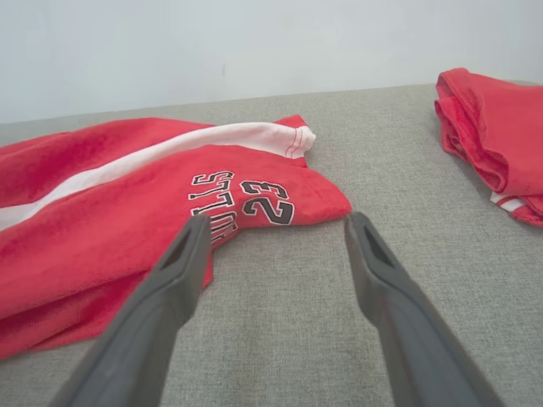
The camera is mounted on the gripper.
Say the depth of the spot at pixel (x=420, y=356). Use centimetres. 6.3 centimetres
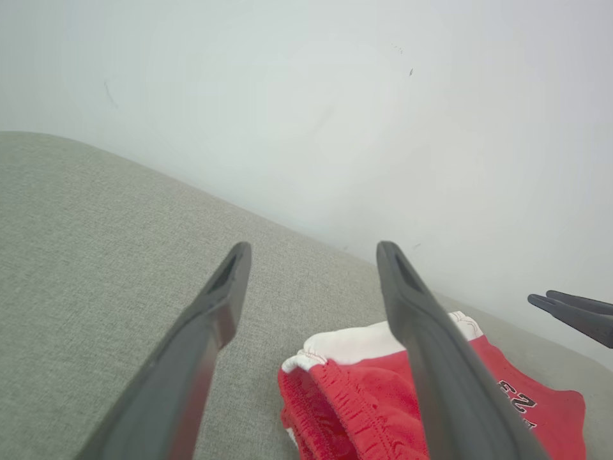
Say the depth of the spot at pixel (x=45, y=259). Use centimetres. 21.0 centimetres
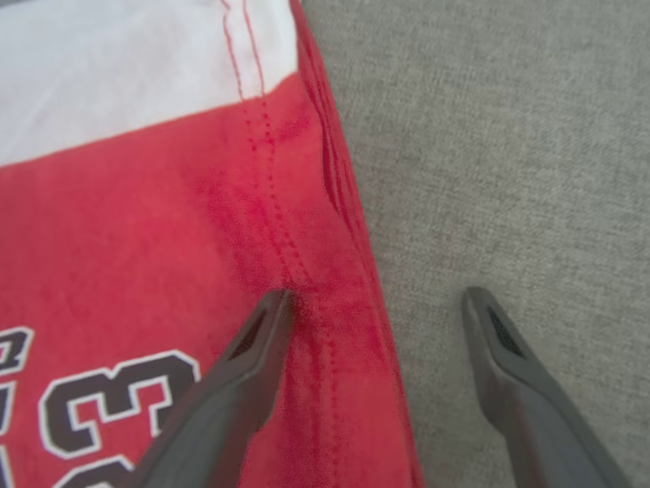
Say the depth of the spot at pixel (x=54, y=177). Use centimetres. 13.4 centimetres
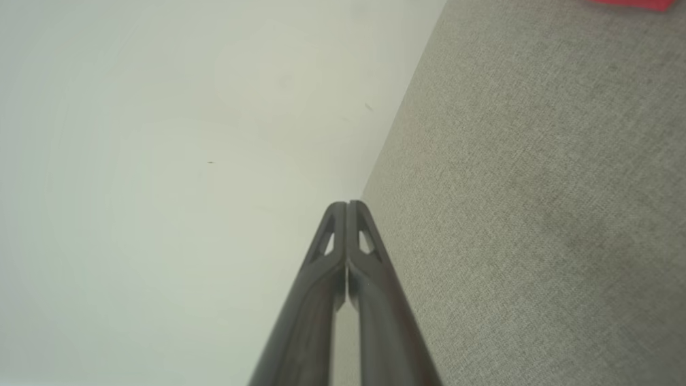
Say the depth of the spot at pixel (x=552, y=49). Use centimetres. 20.7 centimetres
